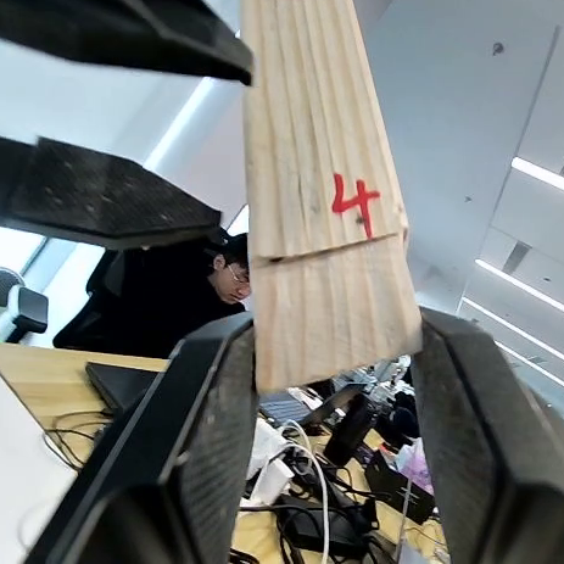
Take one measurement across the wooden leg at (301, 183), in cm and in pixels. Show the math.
True size ~ 4.2 cm
Opposite edges: (248, 186), (396, 178)
Size in the image = sqrt((396 - 248)**2 + (186 - 178)**2) = 148 px
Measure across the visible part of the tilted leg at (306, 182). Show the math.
True size ~ 4.3 cm
Opposite edges: (246, 186), (397, 178)
Size in the image = sqrt((397 - 246)**2 + (186 - 178)**2) = 151 px
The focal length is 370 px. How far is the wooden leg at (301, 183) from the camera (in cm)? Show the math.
Depth = focal length * true size / size in the image = 370 * 4.2 / 148 = 10.5 cm
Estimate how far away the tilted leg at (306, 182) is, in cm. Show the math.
Depth = focal length * true size / size in the image = 370 * 4.3 / 151 = 10.5 cm
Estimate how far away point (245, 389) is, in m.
0.08
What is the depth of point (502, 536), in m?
0.05
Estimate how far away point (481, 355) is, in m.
0.07
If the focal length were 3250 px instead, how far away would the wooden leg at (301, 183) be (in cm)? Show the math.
Depth = focal length * true size / size in the image = 3250 * 4.2 / 148 = 92.2 cm
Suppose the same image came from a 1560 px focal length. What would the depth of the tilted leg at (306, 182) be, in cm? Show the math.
Depth = focal length * true size / size in the image = 1560 * 4.3 / 151 = 44.4 cm
